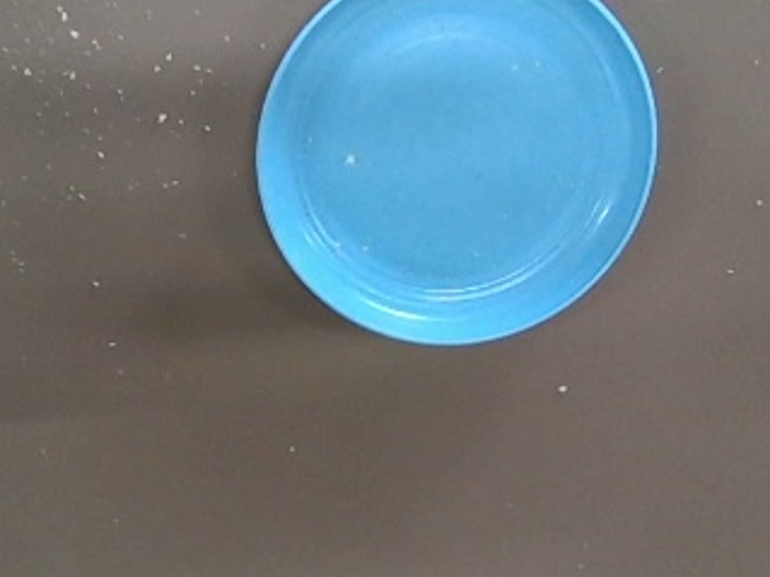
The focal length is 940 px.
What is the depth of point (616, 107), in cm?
46.8
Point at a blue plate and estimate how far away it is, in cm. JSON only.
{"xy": [455, 158], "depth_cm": 48.0}
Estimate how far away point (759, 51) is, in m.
0.48
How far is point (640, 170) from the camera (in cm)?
47.5
